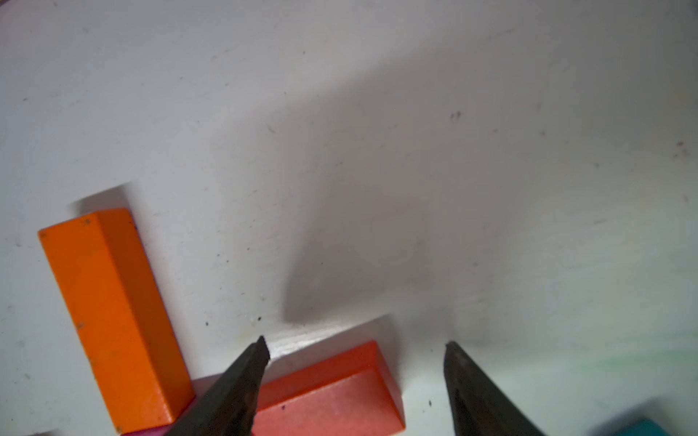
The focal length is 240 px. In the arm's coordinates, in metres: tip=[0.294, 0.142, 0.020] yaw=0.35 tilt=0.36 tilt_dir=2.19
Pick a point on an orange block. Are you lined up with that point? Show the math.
Orange block: pixel (93, 249)
Where the gripper would land: (352, 336)
Gap right in the image ≈ -0.102 m
Gap up in the image ≈ 0.037 m
Image right, in the arm's axes = (cos(yaw), sin(yaw)) = (cos(0.35), sin(0.35)) = (0.939, 0.343)
Image up, in the arm's axes = (-sin(yaw), cos(yaw)) = (-0.343, 0.939)
Move = gap right · image right + gap up · image up = -0.102 · (0.939, 0.343) + 0.037 · (-0.343, 0.939) = (-0.108, 0.000) m
Goal = tip + move = (0.294, 0.142) + (-0.108, 0.000) = (0.186, 0.142) m
Distance to move = √((-0.108)² + 0.000²) = 0.108 m
Lined up (within 0.02 m)? 0.108 ≥ 0.02, so no
